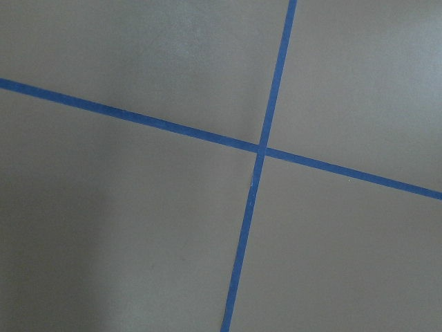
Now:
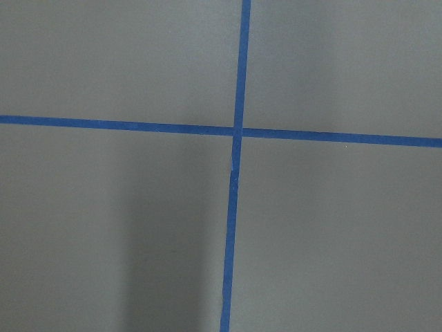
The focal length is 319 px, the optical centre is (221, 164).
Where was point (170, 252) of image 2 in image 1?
[180, 260]
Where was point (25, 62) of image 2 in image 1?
[43, 25]
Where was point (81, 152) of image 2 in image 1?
[97, 140]
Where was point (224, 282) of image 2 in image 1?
[228, 294]
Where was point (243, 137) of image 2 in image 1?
[266, 156]
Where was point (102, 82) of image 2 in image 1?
[133, 70]
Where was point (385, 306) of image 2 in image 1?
[359, 323]
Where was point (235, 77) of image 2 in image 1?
[267, 98]
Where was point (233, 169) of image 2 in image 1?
[252, 184]
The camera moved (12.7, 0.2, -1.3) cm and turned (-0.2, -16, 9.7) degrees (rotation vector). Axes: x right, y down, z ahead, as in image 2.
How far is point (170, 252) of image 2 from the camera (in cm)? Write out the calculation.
Same point in image 1: (180, 260)
Lens distortion: small
With the camera's turn undone = (180, 260) rotated by (0.2, 16, -9.7) degrees = (286, 258)
Parallax in x = 286 - 170 = 116 px
Pixels from centre = 286 - 221 = 65 px
Depth = (focal length * move right - pixels from centre * move ahead) / parallax = (319 * 12.7 - 65 * (-1.3)) / 116 = (4051.3 - (-84.5)) / 116 = 4135.8 / 116 = 35.7 cm
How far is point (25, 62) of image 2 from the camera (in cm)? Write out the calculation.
Same point in image 1: (43, 25)
Lens distortion: small
With the camera's turn undone = (43, 25) rotated by (0.2, 16, -9.7) degrees = (128, 61)
Parallax in x = 128 - 25 = 103 px
Pixels from centre = 128 - 221 = -93 px
Depth = (focal length * move right - pixels from centre * move ahead) / parallax = (319 * 12.7 - (-93) * (-1.3)) / 103 = (4051.3 - 120.9) / 103 = 3930.4 / 103 = 38.2 cm
